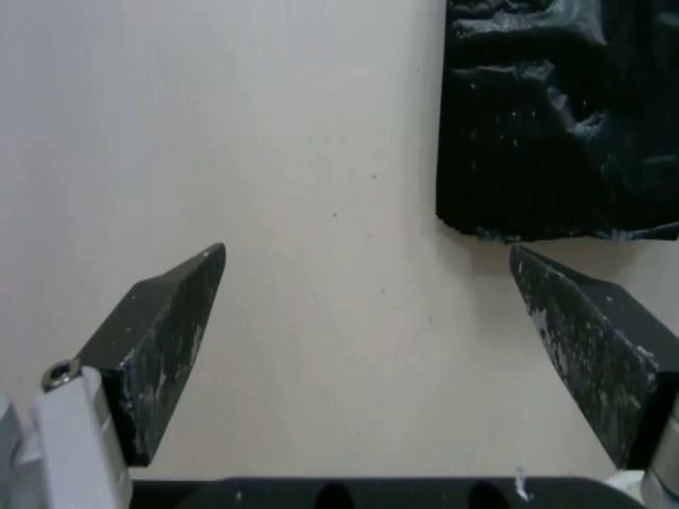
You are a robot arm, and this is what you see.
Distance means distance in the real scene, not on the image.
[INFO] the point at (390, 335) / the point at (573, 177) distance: 29.4 centimeters
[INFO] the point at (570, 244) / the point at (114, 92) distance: 69.3 centimeters
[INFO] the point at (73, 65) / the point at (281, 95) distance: 31.8 centimeters
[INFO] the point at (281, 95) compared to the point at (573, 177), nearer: the point at (573, 177)
